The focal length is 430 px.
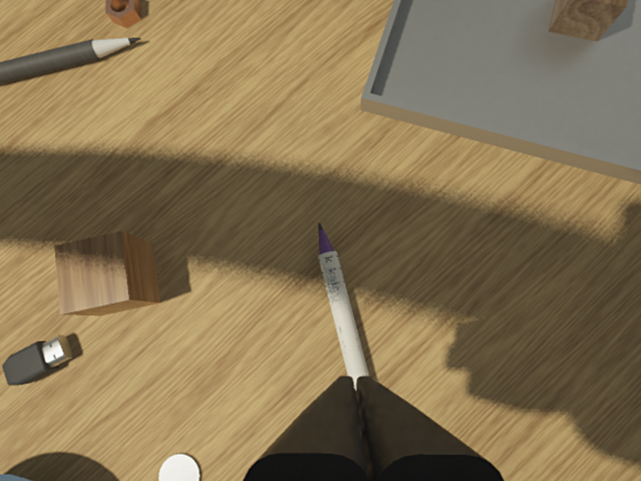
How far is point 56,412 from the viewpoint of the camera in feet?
0.799

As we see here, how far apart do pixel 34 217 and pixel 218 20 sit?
17.2 centimetres

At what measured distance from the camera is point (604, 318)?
0.753 feet

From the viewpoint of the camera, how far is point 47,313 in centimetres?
25.5

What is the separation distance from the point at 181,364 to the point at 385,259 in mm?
129

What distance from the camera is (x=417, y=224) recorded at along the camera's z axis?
247 millimetres

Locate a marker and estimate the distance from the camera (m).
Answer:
(45, 62), 0.275 m

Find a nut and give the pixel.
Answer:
(121,2)

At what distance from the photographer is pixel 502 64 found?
258mm

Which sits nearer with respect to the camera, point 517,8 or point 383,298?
point 383,298

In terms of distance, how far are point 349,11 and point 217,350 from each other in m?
0.225

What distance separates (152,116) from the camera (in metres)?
0.274

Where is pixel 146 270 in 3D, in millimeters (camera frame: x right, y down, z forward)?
(-97, 17, 241)

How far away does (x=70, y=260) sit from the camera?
0.727 ft

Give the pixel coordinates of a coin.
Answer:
[179,474]

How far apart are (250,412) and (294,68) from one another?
20.6 cm

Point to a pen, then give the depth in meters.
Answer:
(341, 309), 0.231 meters

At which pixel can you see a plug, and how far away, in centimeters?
(36, 361), 23.7 centimeters

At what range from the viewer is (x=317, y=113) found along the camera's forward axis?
26.5cm

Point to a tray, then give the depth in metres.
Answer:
[533,71], 0.256 metres

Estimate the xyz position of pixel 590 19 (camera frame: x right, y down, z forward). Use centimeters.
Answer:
(15.3, -12.5, 24.2)

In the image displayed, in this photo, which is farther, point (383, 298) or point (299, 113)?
point (299, 113)

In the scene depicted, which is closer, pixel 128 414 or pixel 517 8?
pixel 128 414
